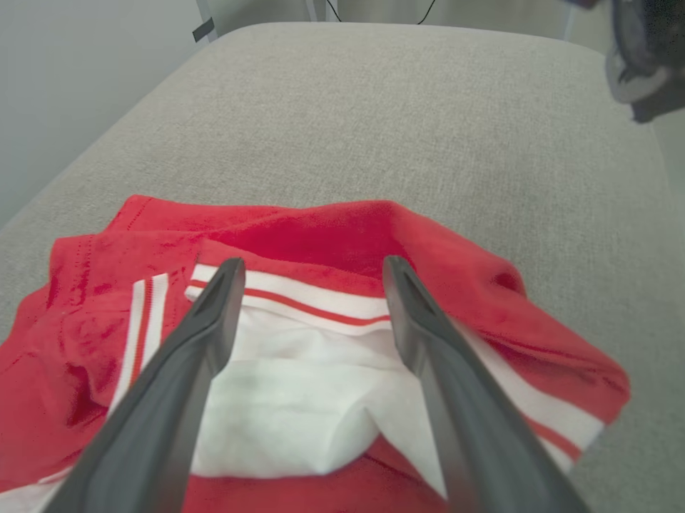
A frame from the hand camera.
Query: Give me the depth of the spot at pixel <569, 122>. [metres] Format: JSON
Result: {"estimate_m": 0.329}
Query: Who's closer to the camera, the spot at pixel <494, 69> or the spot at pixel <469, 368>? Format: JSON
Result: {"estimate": "spot at pixel <469, 368>"}
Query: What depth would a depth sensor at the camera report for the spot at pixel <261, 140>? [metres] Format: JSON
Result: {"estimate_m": 0.301}
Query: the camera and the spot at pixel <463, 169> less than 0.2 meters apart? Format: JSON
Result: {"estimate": false}
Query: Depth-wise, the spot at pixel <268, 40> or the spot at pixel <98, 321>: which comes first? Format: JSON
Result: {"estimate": "spot at pixel <98, 321>"}
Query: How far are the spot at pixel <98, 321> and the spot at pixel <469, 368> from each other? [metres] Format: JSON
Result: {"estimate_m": 0.159}
